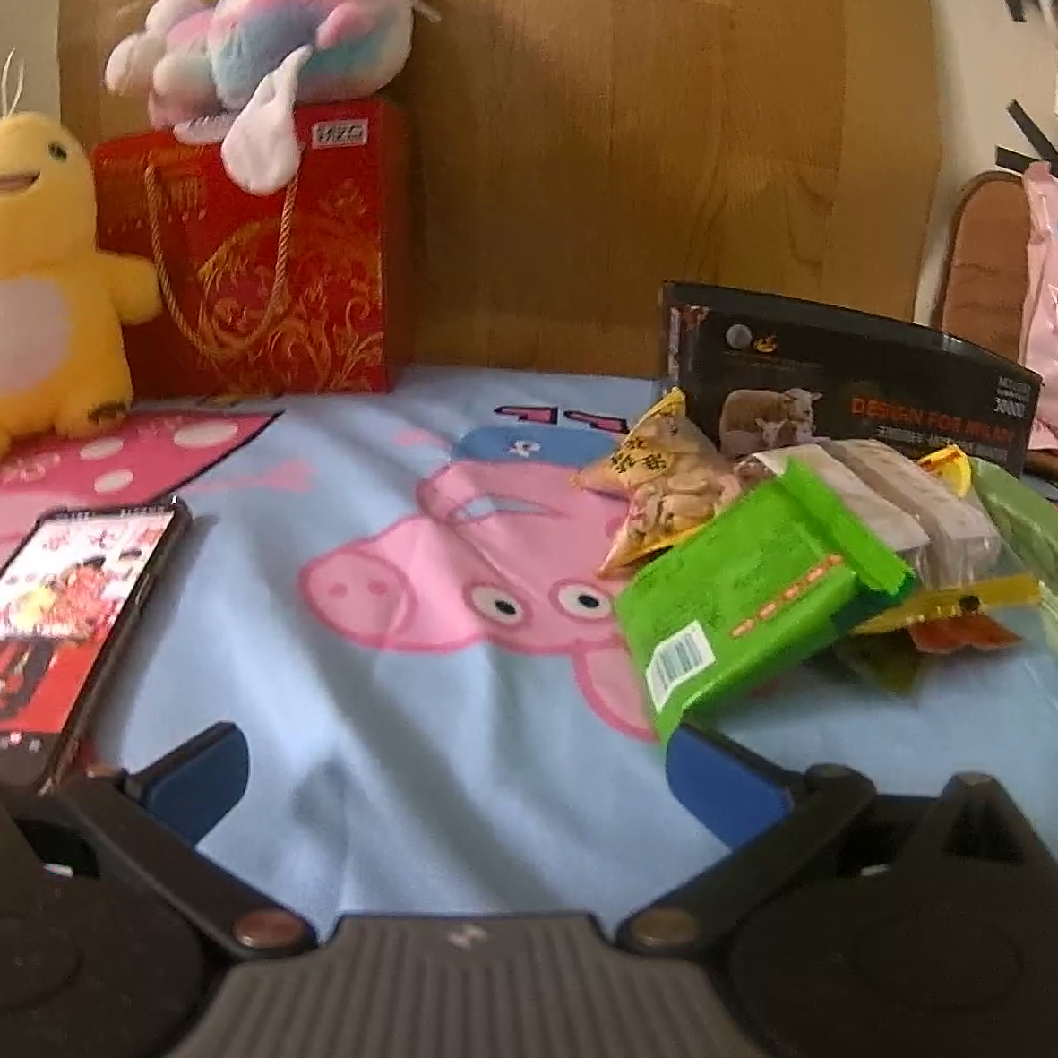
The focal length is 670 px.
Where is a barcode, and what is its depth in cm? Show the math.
Position in the image: (681, 655)
Endpoints: (648, 687), (705, 635)
Span in pixels = sqrt((705 - 648)**2 + (687 - 635)**2) = 77 px
True span ~ 2.1 cm
Distance from the camera = focal length * true span / span in pixels = 670 * 2.1 / 77 = 18.3 cm
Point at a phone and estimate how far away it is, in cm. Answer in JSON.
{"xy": [4, 703], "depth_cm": 16.0}
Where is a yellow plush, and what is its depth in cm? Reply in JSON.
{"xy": [13, 348], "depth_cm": 30.1}
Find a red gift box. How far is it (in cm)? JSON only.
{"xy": [288, 291], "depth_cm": 38.3}
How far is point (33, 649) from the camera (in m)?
0.181
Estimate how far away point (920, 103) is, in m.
0.315
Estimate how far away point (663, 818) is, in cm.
14.6
